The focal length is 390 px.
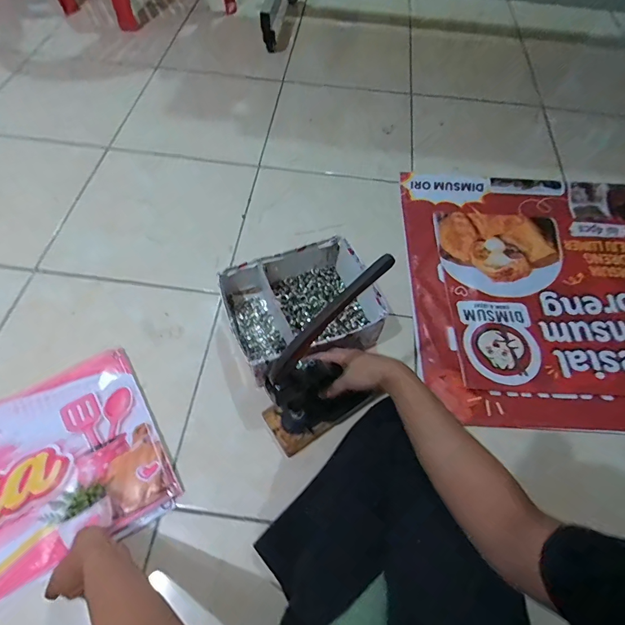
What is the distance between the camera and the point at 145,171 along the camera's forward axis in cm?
100.5

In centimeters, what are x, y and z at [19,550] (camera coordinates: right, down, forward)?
(-43.1, 35.0, 57.2)

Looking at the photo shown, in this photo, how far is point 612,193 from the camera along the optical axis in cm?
94.7

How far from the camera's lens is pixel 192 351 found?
740 millimetres

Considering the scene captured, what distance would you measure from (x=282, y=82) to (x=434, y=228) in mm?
744

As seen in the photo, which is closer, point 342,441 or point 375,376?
point 375,376

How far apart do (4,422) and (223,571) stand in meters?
0.447

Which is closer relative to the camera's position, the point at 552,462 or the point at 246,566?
the point at 246,566

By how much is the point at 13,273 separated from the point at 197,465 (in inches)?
22.77

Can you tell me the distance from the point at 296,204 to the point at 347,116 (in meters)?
0.334

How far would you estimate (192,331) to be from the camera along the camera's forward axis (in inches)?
29.99

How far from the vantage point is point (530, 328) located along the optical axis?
0.792m

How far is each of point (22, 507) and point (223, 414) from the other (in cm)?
32.4

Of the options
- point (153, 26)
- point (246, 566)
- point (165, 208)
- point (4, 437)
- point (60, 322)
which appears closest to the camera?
point (246, 566)

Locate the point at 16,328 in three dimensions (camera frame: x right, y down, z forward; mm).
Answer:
(-574, 31, 754)

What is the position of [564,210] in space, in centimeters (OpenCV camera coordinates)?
(61.6, -25.0, 95.2)

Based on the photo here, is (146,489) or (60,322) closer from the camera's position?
(146,489)

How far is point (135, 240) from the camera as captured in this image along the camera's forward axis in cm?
90.0

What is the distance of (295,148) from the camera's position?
1081mm

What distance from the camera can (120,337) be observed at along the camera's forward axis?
0.747m

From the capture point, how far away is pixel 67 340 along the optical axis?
0.741 m

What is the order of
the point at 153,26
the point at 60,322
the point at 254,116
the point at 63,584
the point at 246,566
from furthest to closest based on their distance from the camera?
the point at 153,26 → the point at 254,116 → the point at 60,322 → the point at 246,566 → the point at 63,584

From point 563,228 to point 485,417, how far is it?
534 mm
